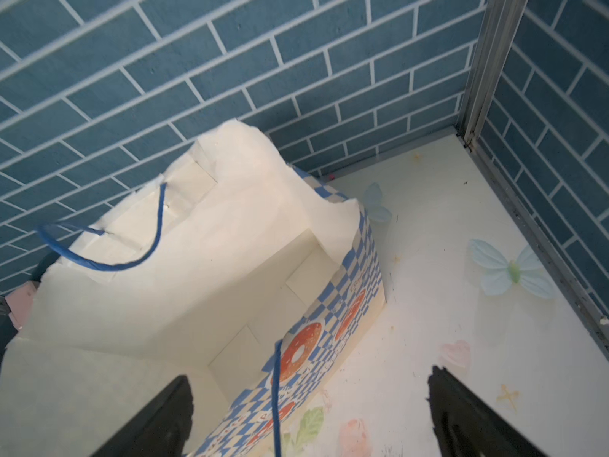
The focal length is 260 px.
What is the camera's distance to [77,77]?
0.333 metres

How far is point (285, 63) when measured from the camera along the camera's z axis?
363mm

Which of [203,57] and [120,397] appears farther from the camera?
[203,57]

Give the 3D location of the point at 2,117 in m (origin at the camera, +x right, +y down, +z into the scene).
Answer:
(-0.412, -0.140, 0.354)

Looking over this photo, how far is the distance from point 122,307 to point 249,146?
0.717ft

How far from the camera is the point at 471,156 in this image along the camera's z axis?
46.8 cm

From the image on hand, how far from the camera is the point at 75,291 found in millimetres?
240

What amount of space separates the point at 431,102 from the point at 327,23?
248mm

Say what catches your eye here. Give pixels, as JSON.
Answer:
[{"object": "blue cord handle", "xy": [275, 396]}]

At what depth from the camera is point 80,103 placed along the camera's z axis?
0.359 m

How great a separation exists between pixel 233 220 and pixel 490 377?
1.249 feet

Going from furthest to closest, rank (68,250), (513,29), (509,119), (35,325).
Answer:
(509,119) > (513,29) > (35,325) > (68,250)

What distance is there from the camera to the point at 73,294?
0.239 meters

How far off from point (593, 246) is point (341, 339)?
0.369 metres

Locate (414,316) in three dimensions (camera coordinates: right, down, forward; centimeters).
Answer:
(16.6, 12.4, 38.1)

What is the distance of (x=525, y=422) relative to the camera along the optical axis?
0.299 metres

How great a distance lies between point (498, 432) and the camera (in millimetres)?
63

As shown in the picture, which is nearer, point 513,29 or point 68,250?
point 68,250
